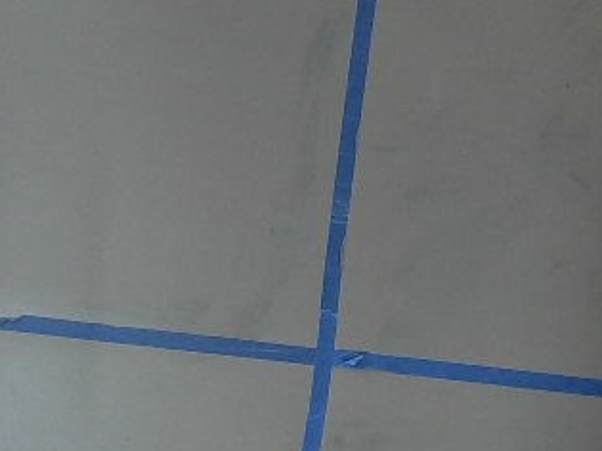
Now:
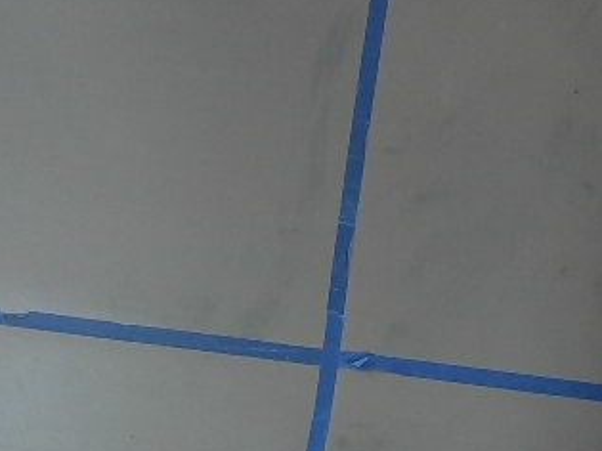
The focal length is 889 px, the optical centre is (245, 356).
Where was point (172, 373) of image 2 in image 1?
[166, 375]
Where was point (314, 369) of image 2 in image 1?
[308, 369]
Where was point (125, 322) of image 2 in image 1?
[117, 324]
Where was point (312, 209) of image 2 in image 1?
[304, 208]
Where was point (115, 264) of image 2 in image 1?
[107, 266]
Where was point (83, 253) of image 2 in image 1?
[74, 255]
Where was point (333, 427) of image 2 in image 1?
[328, 426]
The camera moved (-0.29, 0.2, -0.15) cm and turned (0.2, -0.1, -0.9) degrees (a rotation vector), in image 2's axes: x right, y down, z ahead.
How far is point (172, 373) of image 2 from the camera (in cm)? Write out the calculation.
Same point in image 1: (166, 375)
Lens distortion: small
With the camera's turn undone = (166, 375) rotated by (-0.2, 0.1, 0.9) degrees = (167, 377)
Disparity in x = 167 - 172 = -5 px, too small to triangulate
Depth by eye ≈ 50.7 cm
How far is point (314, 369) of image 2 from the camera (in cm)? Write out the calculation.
Same point in image 1: (308, 369)
Lens distortion: small
With the camera's turn undone = (308, 369) rotated by (-0.2, 0.1, 0.9) degrees = (309, 373)
Disparity in x = 309 - 314 = -5 px, too small to triangulate
Depth by eye ≈ 50.6 cm
